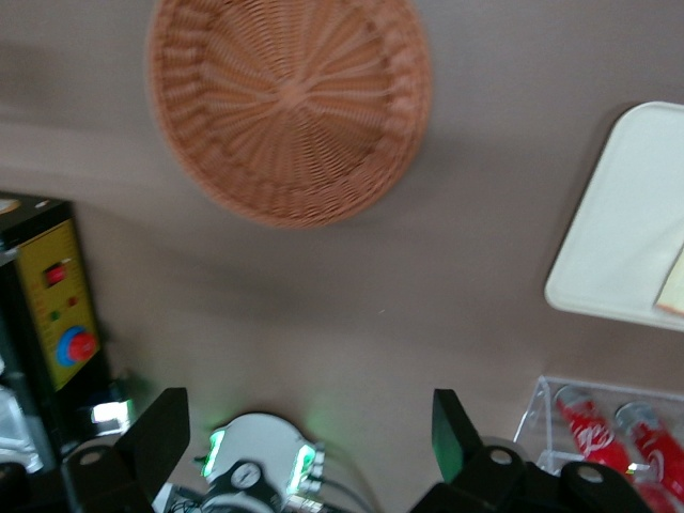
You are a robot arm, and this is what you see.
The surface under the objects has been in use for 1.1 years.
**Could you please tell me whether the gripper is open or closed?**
The gripper is open.

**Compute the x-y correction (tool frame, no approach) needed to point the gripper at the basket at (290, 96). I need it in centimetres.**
Left: 4.8 cm, up: 18.6 cm

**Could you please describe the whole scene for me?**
A round woven basket sits on a plain greyish-beige surface, with a white tray partly in view on the right. On the left is a black and yellow control box with a red button, and at the lower right a clear container holds red cans. Black gripper fingers and a rounded white device with green lights appear along the bottom edge.

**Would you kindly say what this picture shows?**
It shows a robot gripper's view of a surface with a round wicker basket, a white tray, a black and yellow control box and red cans in a clear container.

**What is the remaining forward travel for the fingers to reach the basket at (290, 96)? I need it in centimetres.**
34.0 cm

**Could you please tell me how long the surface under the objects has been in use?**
1.1 years

